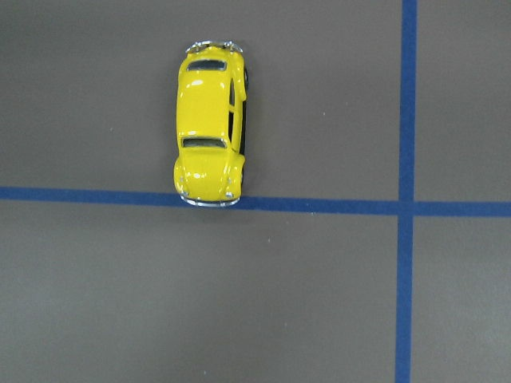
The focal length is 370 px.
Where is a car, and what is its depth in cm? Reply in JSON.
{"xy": [211, 77], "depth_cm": 23.5}
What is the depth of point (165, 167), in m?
0.273
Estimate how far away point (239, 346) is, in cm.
26.5
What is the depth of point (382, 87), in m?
0.255
